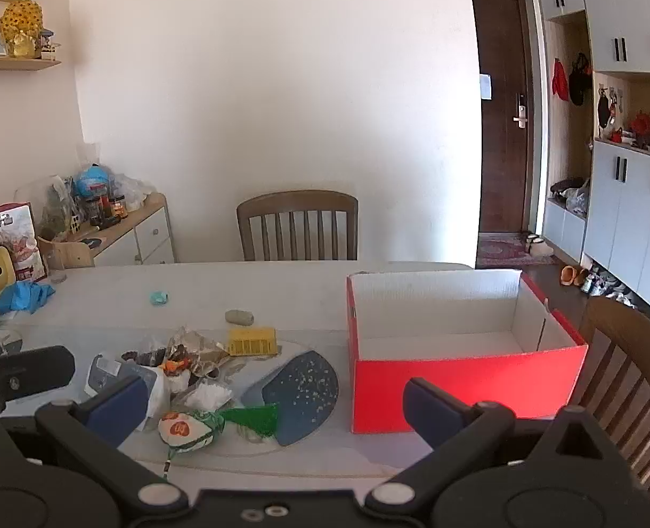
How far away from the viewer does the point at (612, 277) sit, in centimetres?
210.9 centimetres.

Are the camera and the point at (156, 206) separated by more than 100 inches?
Nope.

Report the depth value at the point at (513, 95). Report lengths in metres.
2.774 metres.

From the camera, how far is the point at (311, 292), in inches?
30.4 inches.

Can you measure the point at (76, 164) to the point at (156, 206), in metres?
0.411 metres.

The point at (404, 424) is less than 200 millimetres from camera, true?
Nope.

